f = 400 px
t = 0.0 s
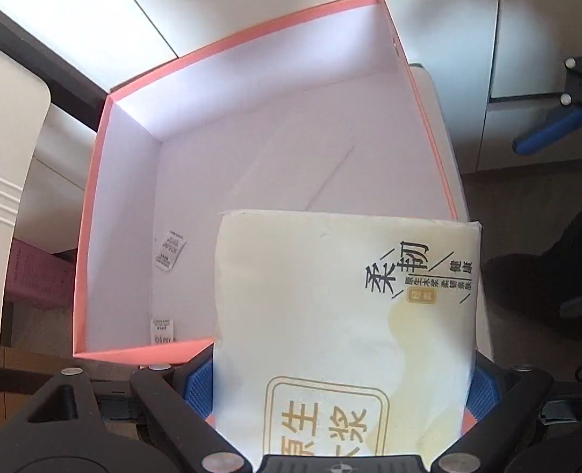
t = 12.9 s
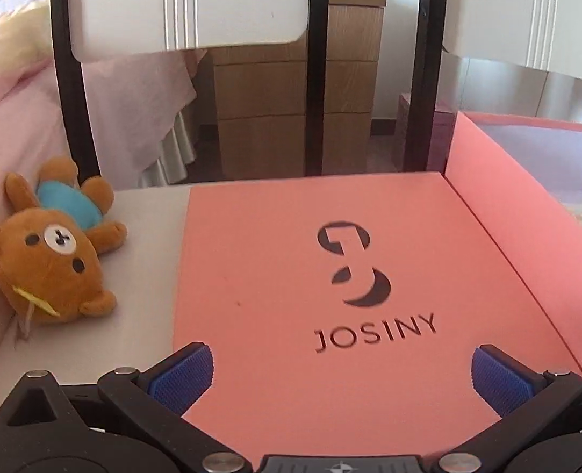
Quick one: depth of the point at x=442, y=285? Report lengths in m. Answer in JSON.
{"estimate_m": 0.321}
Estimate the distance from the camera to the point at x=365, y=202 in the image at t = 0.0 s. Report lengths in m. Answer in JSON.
{"estimate_m": 0.371}
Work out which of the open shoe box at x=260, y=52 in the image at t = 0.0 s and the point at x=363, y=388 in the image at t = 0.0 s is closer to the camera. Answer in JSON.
{"estimate": "point at x=363, y=388 in the image at t = 0.0 s"}
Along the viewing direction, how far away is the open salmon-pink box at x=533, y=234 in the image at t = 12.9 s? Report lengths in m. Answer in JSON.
{"estimate_m": 0.305}
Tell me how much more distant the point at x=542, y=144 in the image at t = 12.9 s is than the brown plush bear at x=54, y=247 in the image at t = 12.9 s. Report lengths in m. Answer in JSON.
{"estimate_m": 0.146}
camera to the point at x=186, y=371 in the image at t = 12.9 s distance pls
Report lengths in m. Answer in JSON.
{"estimate_m": 0.117}
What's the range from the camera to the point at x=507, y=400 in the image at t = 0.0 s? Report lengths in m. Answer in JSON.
{"estimate_m": 0.074}
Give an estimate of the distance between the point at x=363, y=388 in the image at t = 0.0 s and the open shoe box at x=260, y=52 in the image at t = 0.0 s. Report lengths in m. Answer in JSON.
{"estimate_m": 0.379}
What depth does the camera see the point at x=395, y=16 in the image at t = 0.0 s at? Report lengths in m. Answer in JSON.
{"estimate_m": 0.359}
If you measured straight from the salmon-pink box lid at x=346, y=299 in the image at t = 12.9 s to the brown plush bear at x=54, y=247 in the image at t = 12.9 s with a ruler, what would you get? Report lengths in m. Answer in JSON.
{"estimate_m": 0.255}
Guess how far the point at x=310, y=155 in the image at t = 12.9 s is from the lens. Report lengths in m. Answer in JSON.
{"estimate_m": 0.502}
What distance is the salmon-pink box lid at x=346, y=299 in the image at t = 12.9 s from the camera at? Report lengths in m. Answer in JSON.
{"estimate_m": 0.313}
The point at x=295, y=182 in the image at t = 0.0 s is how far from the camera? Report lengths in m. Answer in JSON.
{"estimate_m": 0.407}
